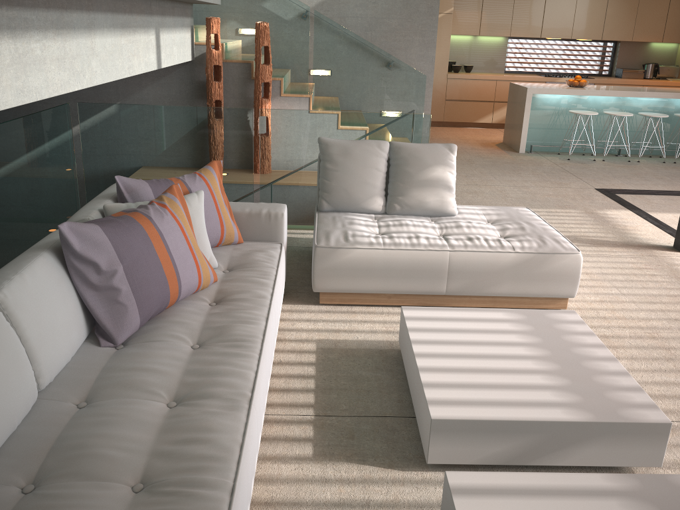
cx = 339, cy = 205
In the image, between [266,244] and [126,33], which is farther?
[126,33]

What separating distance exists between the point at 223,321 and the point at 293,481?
689 mm

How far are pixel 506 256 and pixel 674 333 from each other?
104 centimetres

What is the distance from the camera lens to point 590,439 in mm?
2186

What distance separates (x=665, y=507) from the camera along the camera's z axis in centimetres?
178

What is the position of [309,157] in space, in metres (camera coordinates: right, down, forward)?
(-0.24, -0.38, 4.62)

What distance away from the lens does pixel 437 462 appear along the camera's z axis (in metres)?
2.20

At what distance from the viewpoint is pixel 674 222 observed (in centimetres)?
544

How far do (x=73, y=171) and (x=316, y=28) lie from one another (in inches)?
121

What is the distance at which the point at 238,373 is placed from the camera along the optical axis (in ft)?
6.88

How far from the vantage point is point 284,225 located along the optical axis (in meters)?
3.40

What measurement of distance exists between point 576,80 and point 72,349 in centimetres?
778

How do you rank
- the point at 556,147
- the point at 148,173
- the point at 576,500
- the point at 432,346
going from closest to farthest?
the point at 576,500, the point at 432,346, the point at 148,173, the point at 556,147

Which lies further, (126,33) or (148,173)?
(148,173)

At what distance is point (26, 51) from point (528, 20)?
880 cm

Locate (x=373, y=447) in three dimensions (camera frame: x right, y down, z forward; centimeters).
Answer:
(13, 97, 235)

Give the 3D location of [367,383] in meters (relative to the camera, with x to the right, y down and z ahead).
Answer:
(0.13, 0.84, 2.77)

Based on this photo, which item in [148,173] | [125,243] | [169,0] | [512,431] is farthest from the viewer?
[169,0]

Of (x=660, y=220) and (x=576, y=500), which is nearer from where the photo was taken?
(x=576, y=500)

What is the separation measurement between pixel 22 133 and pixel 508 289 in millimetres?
3182

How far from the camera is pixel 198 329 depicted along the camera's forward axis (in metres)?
2.41

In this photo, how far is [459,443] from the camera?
218 cm

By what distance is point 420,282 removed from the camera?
3439 mm
